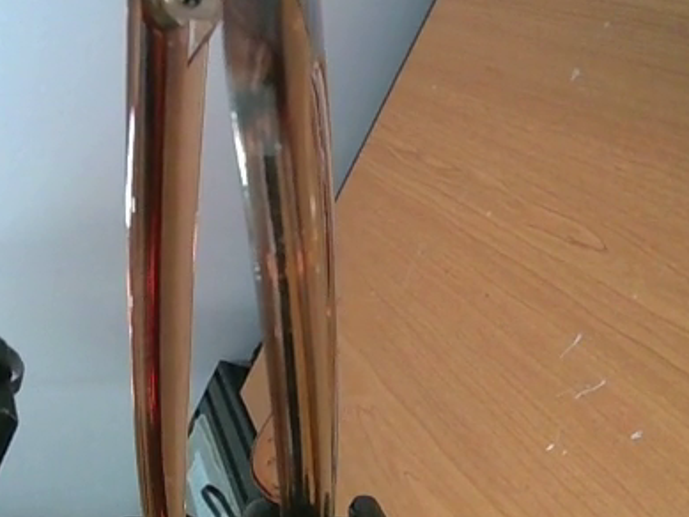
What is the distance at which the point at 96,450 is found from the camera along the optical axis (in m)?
0.808

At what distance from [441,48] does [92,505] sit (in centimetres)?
67.1

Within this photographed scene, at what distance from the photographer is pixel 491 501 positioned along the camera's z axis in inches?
16.57

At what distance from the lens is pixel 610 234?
412 mm

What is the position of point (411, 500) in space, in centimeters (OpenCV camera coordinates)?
(4.7, 16.8, 47.8)

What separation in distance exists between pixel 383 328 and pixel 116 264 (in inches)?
12.52

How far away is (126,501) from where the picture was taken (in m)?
0.854

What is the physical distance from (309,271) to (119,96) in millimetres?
634

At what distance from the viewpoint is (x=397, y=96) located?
66.3 centimetres

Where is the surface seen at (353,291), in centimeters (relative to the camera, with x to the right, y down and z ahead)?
(0.7, 3.0, 62.4)

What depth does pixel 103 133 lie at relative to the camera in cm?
66.3

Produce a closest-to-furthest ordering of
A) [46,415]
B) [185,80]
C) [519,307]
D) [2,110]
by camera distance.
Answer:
[185,80] < [519,307] < [2,110] < [46,415]

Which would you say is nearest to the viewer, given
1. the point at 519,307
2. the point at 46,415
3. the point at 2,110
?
the point at 519,307

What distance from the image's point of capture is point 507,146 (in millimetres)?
510

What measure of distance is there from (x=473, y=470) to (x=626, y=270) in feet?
0.509

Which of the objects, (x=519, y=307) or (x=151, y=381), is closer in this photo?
(x=151, y=381)

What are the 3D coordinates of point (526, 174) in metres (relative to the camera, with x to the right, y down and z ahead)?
(0.124, -0.057, 0.485)

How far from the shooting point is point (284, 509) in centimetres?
8.4

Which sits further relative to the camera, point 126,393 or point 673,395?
point 126,393

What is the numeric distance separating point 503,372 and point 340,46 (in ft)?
1.341

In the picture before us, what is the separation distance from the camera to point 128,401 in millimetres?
795

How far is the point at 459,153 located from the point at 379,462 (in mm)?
248

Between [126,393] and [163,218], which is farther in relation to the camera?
[126,393]
